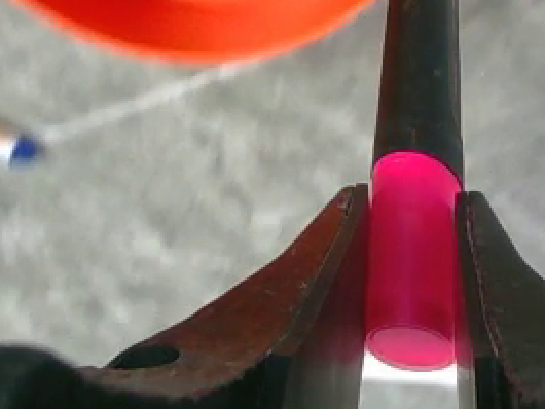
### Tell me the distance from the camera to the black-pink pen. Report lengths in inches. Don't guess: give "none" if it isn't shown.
6.3 inches.

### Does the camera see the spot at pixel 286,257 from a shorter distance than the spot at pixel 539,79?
Yep.

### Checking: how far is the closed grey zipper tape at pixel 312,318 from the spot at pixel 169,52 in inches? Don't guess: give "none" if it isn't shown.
none

